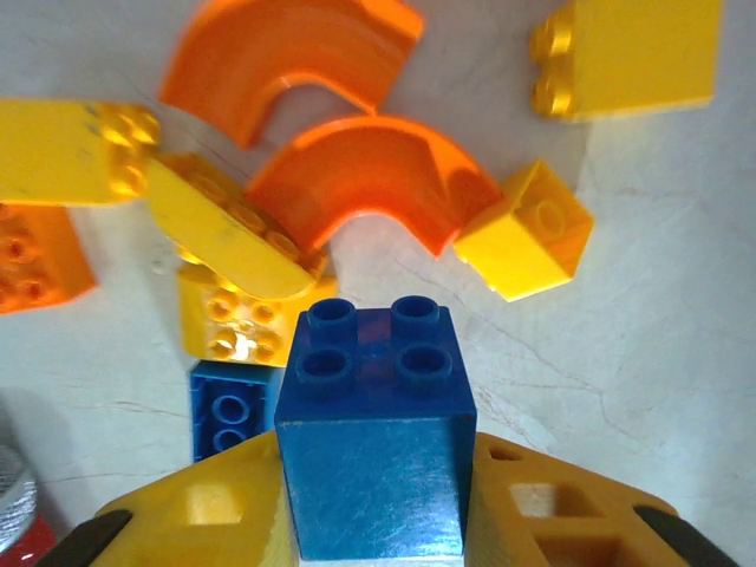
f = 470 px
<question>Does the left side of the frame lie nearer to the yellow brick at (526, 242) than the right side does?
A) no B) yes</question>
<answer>A) no</answer>
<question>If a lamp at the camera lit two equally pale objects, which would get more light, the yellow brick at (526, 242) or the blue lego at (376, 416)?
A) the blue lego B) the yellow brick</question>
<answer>A) the blue lego</answer>
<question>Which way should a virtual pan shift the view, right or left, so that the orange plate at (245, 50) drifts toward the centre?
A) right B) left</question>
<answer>B) left</answer>
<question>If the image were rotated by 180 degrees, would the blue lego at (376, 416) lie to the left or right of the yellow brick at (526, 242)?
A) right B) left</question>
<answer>A) right</answer>
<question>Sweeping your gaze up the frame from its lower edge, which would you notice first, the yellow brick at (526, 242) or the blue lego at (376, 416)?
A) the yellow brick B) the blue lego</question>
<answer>B) the blue lego</answer>
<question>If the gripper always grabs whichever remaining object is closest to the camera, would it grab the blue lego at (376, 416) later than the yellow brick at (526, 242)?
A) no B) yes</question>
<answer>A) no</answer>
